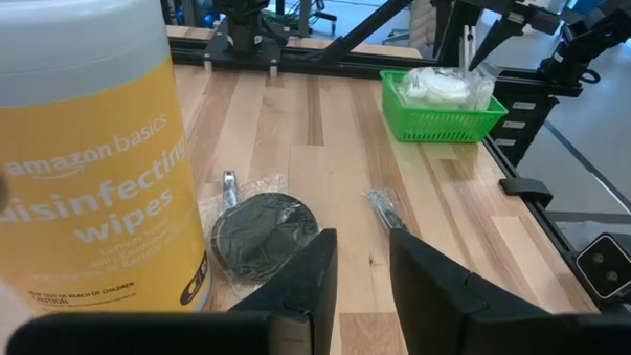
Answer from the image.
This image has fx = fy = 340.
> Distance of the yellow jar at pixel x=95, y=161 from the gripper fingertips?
About 11.0 centimeters from the yellow jar at pixel x=95, y=161.
